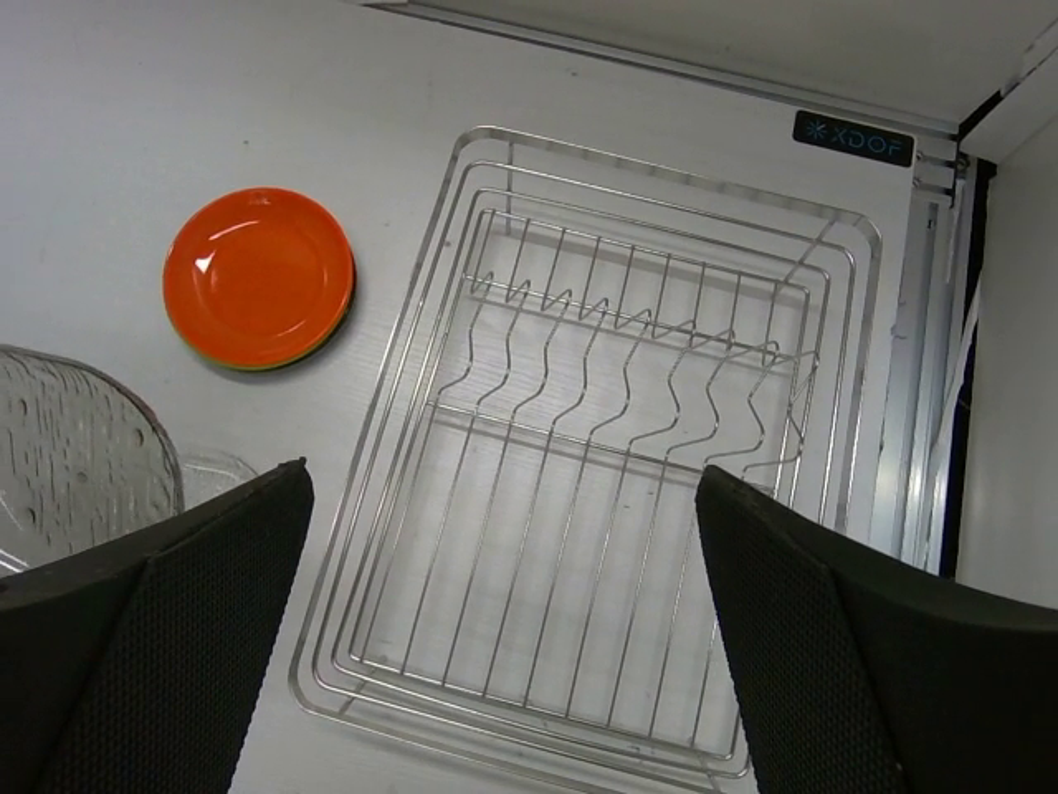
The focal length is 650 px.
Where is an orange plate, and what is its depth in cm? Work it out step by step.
Position in the image: (258, 280)
Endpoints: (173, 320), (343, 235)
Apparent size = √((343 - 173)² + (320 - 235)²) = 190 px
Real size ≈ 15.1 cm
Distance = focal length · real size / apparent size = 650 · 15.1 / 190 = 51.7 cm
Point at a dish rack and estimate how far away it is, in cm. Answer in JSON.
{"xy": [622, 323], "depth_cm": 54.3}
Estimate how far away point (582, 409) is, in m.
0.526
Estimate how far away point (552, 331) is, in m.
0.539
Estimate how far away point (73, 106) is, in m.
0.580
